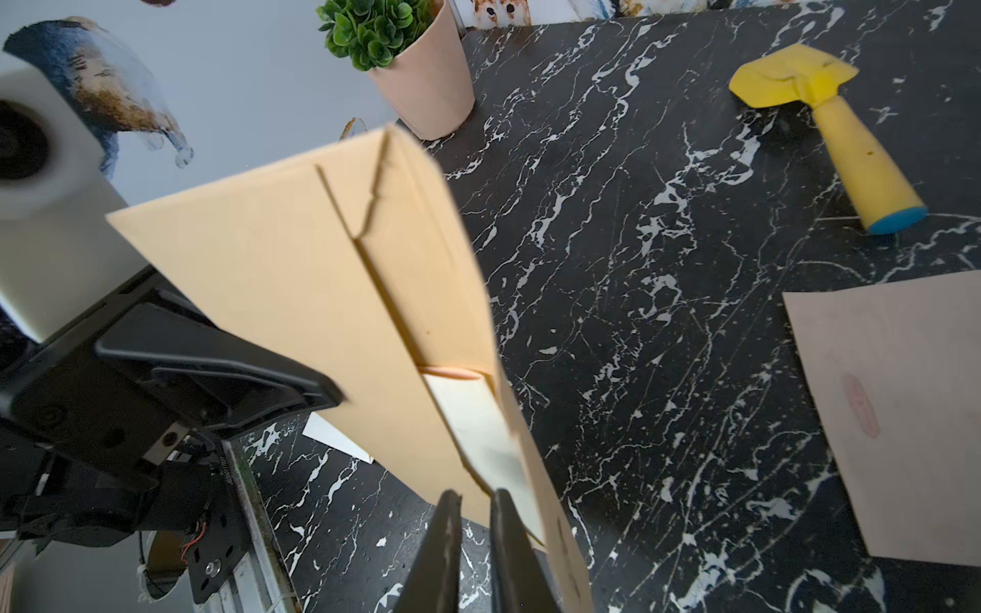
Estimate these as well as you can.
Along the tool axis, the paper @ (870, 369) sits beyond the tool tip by 0.105 m.
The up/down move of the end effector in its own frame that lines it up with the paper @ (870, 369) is 0.031 m down.
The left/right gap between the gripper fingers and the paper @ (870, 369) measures 0.230 m right.
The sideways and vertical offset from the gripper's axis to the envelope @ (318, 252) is 0.034 m left and 0.066 m up.
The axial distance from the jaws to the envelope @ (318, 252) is 0.007 m.
